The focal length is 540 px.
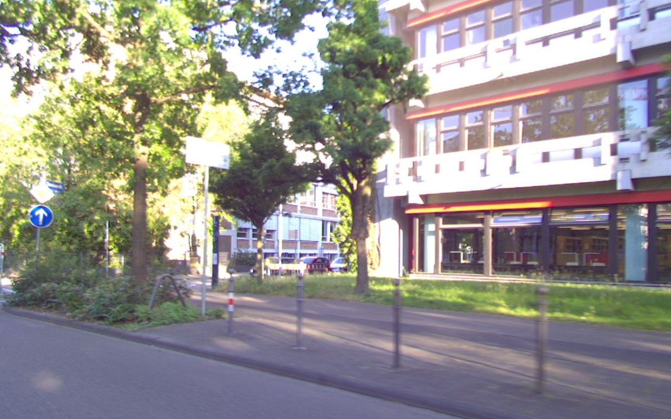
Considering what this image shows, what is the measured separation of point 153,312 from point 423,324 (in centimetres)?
511

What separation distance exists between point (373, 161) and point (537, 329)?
587 cm

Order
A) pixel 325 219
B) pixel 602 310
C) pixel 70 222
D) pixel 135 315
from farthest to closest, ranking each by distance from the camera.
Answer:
pixel 325 219 → pixel 70 222 → pixel 602 310 → pixel 135 315

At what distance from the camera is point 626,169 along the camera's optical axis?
17.8 meters

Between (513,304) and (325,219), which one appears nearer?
(513,304)

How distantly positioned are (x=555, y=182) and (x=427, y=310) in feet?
31.5

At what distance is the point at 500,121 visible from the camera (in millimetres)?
22027

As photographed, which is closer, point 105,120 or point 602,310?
point 602,310

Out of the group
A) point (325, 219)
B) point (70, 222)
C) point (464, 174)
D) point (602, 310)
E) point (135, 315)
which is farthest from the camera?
point (325, 219)

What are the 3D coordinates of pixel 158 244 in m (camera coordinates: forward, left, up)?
(36.05, 11.93, -2.30)

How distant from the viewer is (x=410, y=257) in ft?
86.8

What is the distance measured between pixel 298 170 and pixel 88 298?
614 cm

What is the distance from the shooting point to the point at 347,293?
15.0 m

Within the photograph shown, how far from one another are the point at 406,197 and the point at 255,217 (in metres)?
9.08

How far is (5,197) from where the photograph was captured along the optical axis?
30.2 meters

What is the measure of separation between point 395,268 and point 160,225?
1593 centimetres

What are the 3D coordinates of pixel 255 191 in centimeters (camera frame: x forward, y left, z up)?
(1771, 262, 58)

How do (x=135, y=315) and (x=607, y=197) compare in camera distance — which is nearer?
(x=135, y=315)

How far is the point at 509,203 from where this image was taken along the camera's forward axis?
21.2m

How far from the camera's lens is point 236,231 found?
153 ft

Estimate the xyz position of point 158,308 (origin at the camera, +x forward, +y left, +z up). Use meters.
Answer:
(10.96, 3.64, -1.98)

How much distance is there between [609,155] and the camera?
59.6ft

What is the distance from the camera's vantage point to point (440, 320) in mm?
10676
